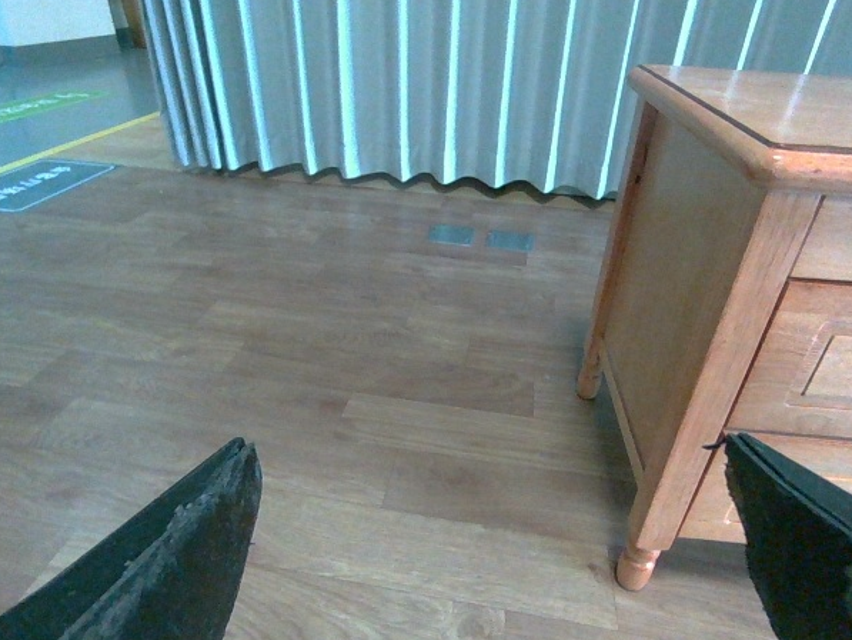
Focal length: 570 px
### By how much should the gripper move forward to bring its tips level with the drawer seen at (x=847, y=242)? Tell me briefly.
30.2 cm more.

### How far in the gripper's pointing direction does the wooden nightstand lie beyond the fingertips? Tell me briefly.
I'd say 31.2 cm.

### Does reaching the wooden nightstand mean moving the hand left or right? Tell me briefly.
Right, no doubt.

